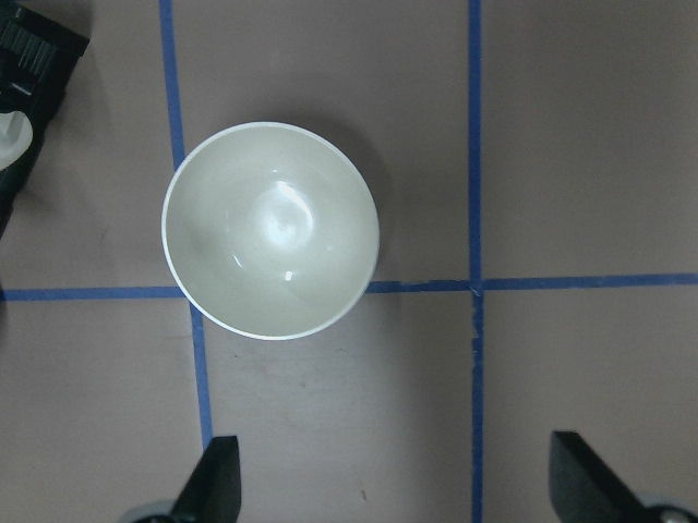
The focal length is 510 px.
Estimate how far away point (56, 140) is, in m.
0.411
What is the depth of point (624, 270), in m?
0.429
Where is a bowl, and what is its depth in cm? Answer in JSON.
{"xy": [269, 217], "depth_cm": 42.1}
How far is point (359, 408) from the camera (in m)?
0.452
